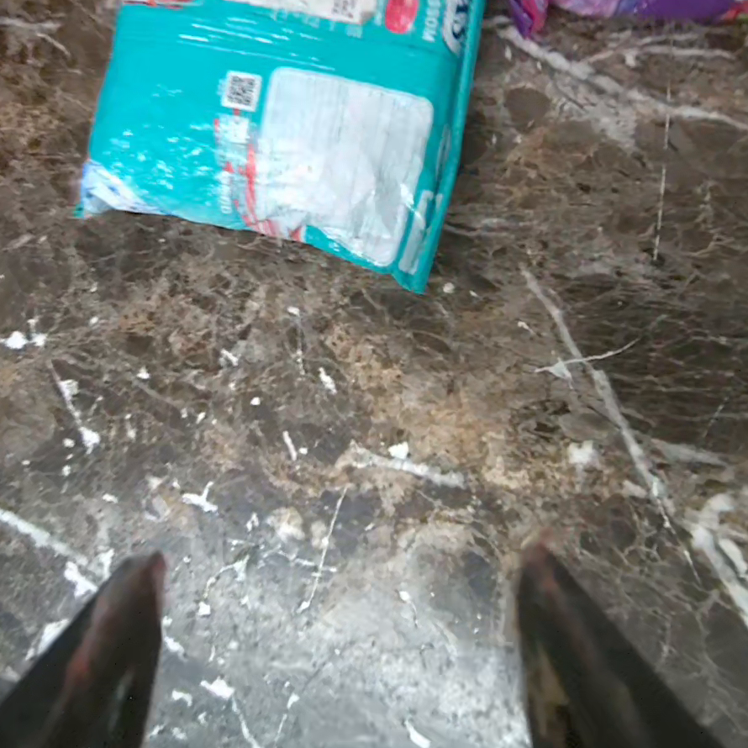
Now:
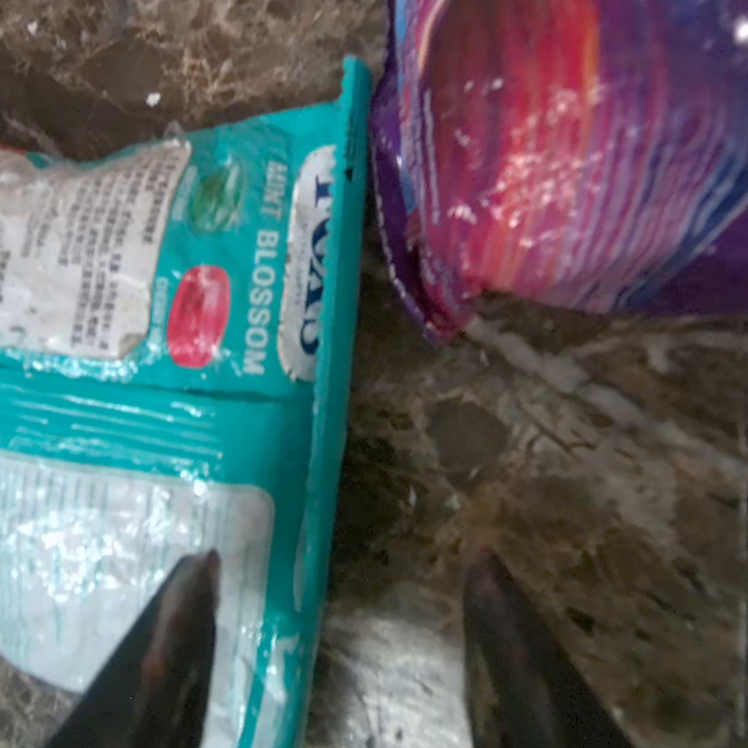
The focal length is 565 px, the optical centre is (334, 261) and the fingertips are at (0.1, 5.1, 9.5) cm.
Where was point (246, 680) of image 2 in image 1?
[404, 212]
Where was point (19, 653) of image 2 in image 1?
[278, 188]
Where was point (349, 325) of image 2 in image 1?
[478, 27]
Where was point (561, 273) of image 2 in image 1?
out of view
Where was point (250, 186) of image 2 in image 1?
out of view
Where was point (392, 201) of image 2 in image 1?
out of view
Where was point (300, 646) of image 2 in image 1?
[437, 195]
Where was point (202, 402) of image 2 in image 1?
[403, 50]
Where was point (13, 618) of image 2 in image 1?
[281, 165]
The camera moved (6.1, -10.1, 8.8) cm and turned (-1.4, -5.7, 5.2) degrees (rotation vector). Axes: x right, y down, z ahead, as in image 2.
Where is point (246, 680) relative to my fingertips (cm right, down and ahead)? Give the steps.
Same point in image 1: (404, 212)
Lens distortion: small
With the camera's turn undone = (404, 212) rotated by (1.4, 5.7, -5.2) degrees = (457, 188)
Shift in y = 188 − 680 = -492 px
Pixels from centre = 188 − 261 = -73 px
Depth = (focal length × move down − pixels from centre × move ahead) / shift = (565 × (-10.1) − (-73) × 8.8) / (-492) = (-5706.5 − (-642.4)) / (-492) = -5064.1 / (-492) = 10.3 cm
Right of the camera ≈ -1.6 cm
Down from the camera ≈ 7.1 cm
From the fingertips = (right, down, depth) − fingertips = (-1.6, 7.1, 10.3) − (0.1, 5.1, 9.5) = (-1.7, 2.0, 0.8) cm
If I closed now, would that point be between the fingertips? no
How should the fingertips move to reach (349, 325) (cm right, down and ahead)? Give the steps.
Same point in image 1: (478, 27)
Lens distortion: small, but non-square pixels can throw off triangulation
Depth ≈ 10.8 cm
Right of the camera = (x − centre x) × depth / focal length = (349 − 334) × 10.8 / 565 = 0.3 cm
Down from the camera = (y − centre y) × depth / focal length = (325 − 261) × 10.8 / 565 = 1.2 cm
From the fingertips = (right, down, depth) − fingertips = (0.3, 1.2, 10.8) − (0.1, 5.1, 9.5) = (0.2, -3.9, 1.3) cm
If I closed now, would that point be between the fingertips? no
